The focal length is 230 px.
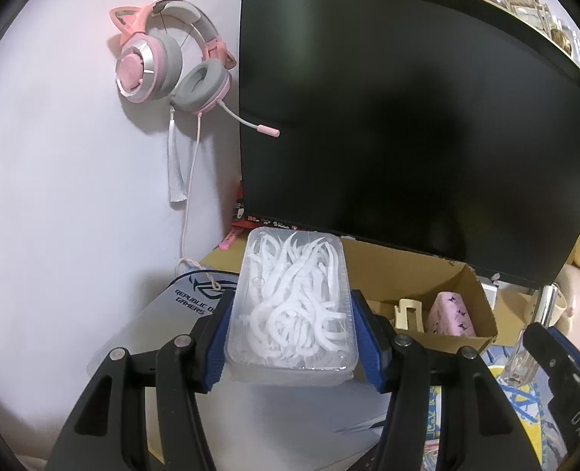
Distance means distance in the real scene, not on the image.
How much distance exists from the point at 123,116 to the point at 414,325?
0.488 metres

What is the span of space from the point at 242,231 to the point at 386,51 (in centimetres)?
45.6

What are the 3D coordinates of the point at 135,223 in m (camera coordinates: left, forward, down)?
(0.236, 0.303, -0.018)

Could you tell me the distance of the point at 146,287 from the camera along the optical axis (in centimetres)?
33.6

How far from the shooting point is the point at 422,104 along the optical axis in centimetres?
20.6

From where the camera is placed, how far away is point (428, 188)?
0.839 ft

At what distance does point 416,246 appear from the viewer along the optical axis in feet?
0.997

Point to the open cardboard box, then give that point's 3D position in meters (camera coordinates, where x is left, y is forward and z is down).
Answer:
[448, 285], at (-0.246, 0.299, 0.079)

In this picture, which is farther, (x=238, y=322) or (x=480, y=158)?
(x=480, y=158)

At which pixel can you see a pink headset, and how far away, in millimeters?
(170, 72), 197 millimeters

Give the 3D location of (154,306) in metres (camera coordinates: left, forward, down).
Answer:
(0.213, 0.313, 0.112)

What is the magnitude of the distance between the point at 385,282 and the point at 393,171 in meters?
0.165

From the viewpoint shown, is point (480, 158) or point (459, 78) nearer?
point (459, 78)

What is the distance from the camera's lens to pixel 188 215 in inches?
16.33

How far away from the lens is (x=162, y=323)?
288 mm

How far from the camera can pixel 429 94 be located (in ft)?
0.642

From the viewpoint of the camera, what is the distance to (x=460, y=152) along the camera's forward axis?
0.215 meters

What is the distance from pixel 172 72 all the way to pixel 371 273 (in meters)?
0.380

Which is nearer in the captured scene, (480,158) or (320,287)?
(320,287)
